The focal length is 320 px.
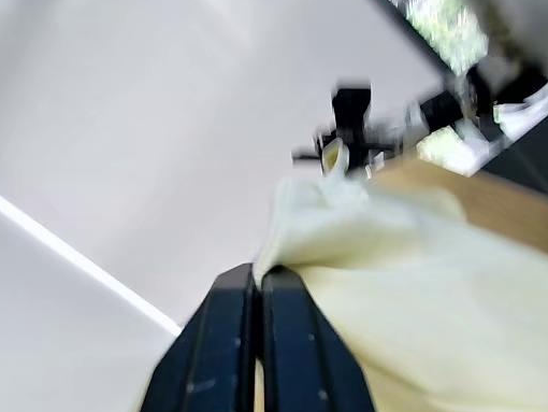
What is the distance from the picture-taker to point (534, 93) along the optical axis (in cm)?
43.5

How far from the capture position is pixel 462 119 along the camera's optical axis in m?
0.47

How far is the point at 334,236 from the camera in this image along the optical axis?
10.7 cm

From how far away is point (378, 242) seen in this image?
123 millimetres

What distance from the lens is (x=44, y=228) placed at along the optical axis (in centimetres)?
90.5

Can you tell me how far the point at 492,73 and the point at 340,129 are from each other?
0.21 meters

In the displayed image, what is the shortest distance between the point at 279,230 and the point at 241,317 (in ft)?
0.11

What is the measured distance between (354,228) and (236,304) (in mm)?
59

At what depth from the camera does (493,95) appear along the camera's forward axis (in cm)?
45.2

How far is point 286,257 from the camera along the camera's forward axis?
0.09m

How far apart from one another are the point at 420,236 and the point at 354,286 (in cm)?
4.9

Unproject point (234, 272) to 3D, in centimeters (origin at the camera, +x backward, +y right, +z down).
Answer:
(-8.1, -1.0, 1.7)

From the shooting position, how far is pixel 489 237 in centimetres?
16.9

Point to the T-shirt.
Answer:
(409, 310)

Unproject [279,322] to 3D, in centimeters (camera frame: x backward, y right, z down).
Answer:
(-6.4, 0.1, 2.4)
